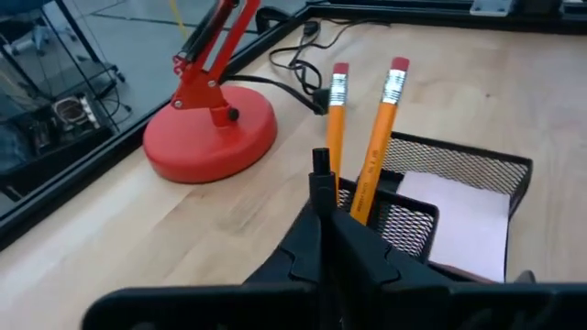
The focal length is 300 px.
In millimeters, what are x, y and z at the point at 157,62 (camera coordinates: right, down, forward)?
(-1250, -954, 2663)

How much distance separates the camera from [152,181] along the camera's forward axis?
1.006ft

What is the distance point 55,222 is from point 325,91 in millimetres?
294

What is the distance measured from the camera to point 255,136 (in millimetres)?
300

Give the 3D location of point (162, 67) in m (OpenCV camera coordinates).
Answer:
(-1.163, -0.884, 2.582)

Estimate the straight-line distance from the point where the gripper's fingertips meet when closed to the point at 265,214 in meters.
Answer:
0.154

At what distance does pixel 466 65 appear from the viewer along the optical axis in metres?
0.386

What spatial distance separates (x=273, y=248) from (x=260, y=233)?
2.0cm

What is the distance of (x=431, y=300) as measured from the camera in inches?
1.50

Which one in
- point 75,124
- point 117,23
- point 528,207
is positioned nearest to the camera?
point 528,207

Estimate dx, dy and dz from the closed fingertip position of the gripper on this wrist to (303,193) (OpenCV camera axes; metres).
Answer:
(-0.003, 0.004, 0.160)

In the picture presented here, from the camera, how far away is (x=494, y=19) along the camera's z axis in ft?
1.442

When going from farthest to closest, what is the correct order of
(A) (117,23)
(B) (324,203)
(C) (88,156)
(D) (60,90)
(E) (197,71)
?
(A) (117,23) > (D) (60,90) > (C) (88,156) > (E) (197,71) > (B) (324,203)

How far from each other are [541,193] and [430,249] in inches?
4.53

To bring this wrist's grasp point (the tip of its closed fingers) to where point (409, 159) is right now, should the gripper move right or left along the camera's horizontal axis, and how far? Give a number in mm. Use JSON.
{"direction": "right", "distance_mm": 78}

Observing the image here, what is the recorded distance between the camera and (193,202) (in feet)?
0.917

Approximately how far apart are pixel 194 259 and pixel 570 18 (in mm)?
557

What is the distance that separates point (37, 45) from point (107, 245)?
3.672 metres

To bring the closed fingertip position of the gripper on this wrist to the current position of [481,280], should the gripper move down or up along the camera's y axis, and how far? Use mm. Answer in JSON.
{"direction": "down", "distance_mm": 52}

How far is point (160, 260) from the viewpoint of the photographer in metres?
0.239

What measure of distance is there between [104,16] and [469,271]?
507.9cm

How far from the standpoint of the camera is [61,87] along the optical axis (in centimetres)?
221.2

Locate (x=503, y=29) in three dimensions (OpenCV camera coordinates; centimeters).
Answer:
(31.2, -20.8, 44.1)

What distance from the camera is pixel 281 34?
52.5cm

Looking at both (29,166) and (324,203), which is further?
(29,166)

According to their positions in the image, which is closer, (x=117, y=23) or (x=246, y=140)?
(x=246, y=140)
